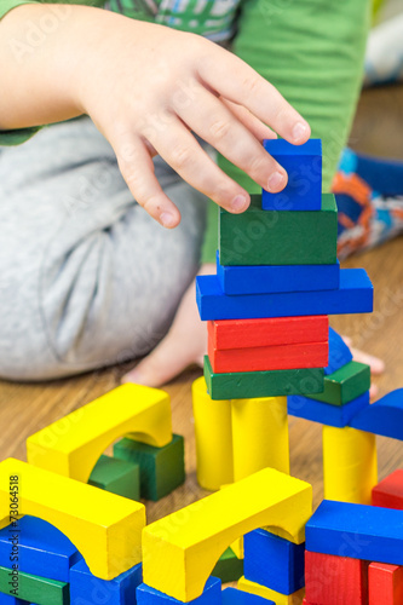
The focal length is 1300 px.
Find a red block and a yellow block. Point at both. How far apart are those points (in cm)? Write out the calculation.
Red block: at (268, 332), depth ≈ 65.1 cm
Yellow block: at (218, 529), depth ≈ 61.0 cm
Offset in the image plane ≈ 9.5 cm
Depth offset = 65.1 - 61.0 = 4.1 cm
Total distance = √(offset in the image plane² + depth offset²) = √(9.5² + 4.1²) = 10.3 cm
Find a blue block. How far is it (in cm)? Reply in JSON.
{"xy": [286, 301], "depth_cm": 64.6}
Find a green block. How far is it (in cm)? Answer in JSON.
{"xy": [262, 382], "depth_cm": 66.2}
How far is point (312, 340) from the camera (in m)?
0.658
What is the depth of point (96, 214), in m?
0.978
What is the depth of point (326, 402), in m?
0.710
